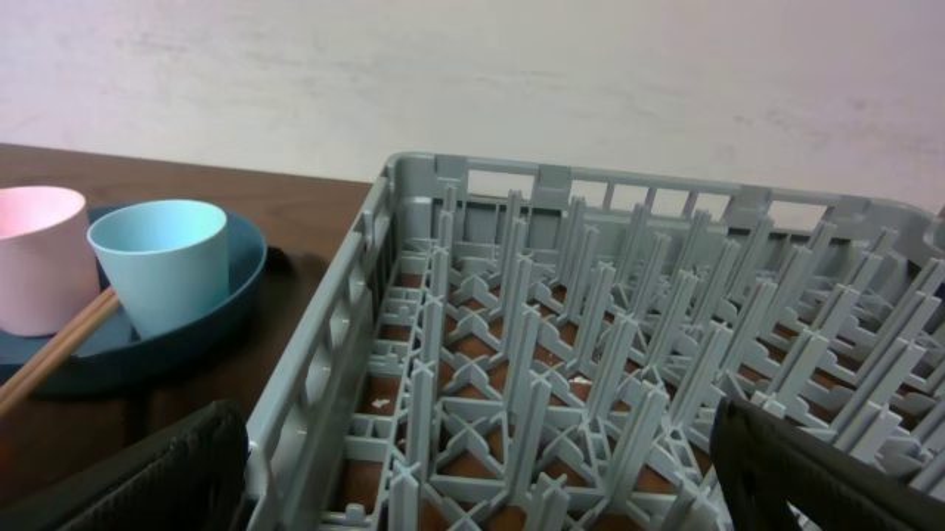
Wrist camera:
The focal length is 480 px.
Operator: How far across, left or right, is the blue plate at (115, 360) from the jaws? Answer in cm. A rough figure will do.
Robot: Close to 20 centimetres left.
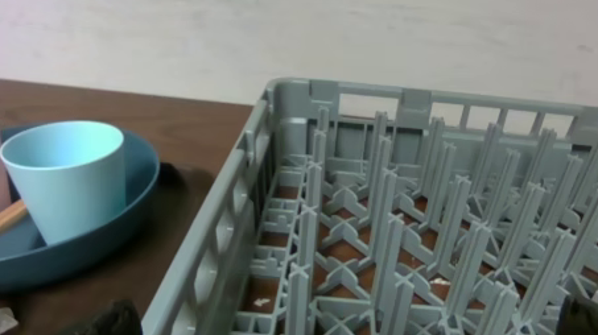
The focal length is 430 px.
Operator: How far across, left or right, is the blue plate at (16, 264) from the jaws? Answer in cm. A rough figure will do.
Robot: Close to 20 centimetres left.
